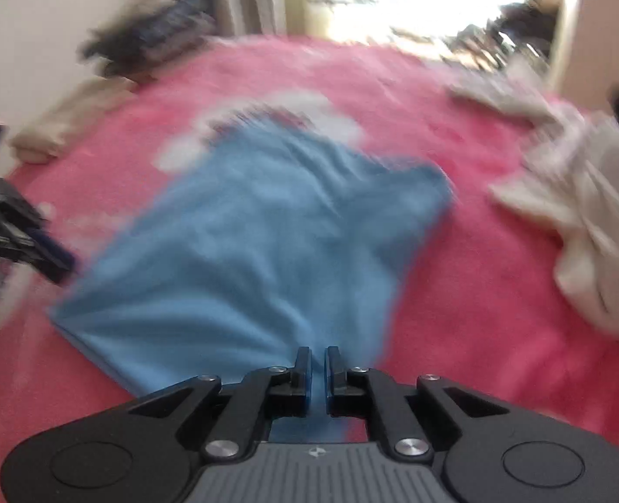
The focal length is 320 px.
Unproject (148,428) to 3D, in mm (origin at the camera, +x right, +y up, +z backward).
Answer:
(-35, -37, -56)

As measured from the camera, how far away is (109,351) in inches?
7.74

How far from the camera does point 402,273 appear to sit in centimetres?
23.4

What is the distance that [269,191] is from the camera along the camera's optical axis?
27.5 centimetres

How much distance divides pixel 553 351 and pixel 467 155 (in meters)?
0.257

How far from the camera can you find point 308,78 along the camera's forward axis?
52.2 centimetres

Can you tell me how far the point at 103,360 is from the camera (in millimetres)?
195

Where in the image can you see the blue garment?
(259,257)

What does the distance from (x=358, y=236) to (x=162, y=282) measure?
15.1cm

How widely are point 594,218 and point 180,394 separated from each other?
0.325 meters

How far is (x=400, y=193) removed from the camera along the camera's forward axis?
26.6cm

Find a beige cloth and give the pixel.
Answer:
(60, 123)

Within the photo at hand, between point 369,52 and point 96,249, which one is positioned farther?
point 369,52

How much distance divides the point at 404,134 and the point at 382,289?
0.250m

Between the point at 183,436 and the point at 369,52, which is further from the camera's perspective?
the point at 369,52

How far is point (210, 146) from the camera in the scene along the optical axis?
370 millimetres

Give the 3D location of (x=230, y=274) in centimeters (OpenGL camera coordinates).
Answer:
(-5.5, -1.6, -21.8)

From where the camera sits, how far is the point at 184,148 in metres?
0.381

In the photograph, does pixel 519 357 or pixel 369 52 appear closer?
pixel 519 357
